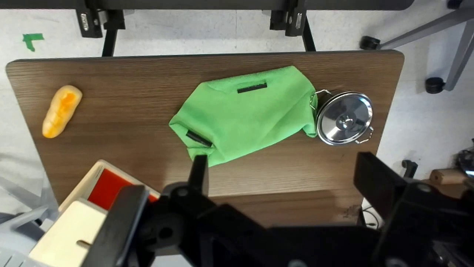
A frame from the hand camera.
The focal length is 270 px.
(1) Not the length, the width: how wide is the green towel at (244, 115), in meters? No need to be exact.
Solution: 0.13 meters
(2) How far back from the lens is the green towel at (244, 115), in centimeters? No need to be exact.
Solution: 46 centimeters
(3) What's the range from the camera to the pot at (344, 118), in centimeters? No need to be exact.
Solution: 44 centimeters
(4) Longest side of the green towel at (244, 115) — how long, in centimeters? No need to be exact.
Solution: 25 centimeters
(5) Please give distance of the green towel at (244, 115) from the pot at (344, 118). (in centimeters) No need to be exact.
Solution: 16 centimeters
